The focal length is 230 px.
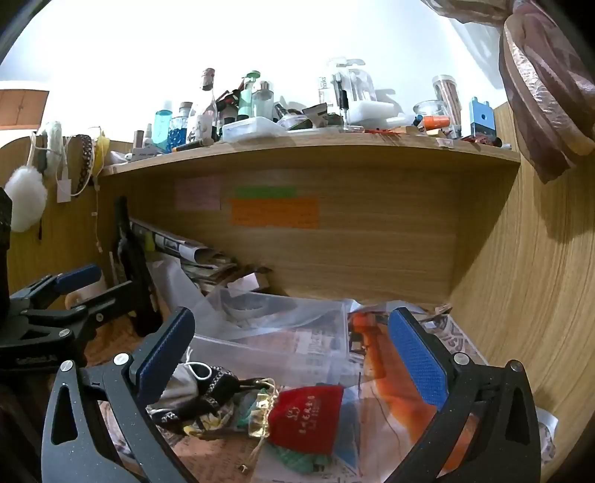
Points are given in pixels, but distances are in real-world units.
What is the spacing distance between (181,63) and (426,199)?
0.79 m

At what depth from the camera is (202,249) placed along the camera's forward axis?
0.48 m

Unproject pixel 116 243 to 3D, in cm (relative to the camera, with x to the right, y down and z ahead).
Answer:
(-34.5, -0.3, 35.6)

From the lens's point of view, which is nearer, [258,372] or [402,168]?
[258,372]

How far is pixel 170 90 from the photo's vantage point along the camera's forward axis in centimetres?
51.4

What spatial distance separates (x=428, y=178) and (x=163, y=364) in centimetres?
50.1

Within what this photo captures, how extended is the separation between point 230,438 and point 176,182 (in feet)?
1.92

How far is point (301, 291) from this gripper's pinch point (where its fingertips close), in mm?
403

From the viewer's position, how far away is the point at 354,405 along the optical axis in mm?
246

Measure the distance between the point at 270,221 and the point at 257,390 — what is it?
355mm

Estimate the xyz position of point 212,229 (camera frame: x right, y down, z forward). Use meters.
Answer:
(-0.197, -0.039, 0.549)

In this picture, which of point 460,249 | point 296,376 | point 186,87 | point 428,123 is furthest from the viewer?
point 186,87

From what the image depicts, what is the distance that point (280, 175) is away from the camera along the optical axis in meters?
0.48

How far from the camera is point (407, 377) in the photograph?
28.6 cm

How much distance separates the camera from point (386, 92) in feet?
1.30

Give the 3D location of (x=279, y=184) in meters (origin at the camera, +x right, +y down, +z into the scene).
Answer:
(-0.028, -0.131, 0.484)

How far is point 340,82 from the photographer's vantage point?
0.36 meters

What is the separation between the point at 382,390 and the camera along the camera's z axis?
26.9 centimetres

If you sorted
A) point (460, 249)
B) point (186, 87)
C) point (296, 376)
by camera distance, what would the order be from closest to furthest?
point (296, 376) < point (460, 249) < point (186, 87)

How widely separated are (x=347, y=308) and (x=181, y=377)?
0.38 meters

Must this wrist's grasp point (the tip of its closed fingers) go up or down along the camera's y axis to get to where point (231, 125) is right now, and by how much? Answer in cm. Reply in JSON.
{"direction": "up", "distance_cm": 18.3}

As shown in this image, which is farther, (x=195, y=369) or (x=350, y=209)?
(x=350, y=209)

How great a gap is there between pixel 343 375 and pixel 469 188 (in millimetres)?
417

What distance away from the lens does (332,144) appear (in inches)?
9.48

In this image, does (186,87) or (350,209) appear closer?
(350,209)

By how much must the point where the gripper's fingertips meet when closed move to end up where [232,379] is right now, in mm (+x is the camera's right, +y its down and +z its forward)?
(-71, 123, 103)

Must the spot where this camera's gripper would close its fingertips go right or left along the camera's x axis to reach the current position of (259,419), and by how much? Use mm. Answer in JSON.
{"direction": "left", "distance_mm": 35}
